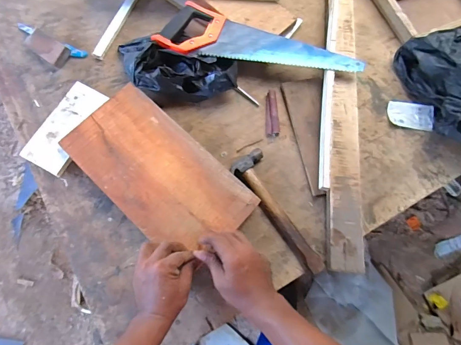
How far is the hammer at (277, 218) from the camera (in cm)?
63.8
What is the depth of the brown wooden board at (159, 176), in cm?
62.5
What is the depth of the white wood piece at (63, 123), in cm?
67.9
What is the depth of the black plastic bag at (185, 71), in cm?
70.6
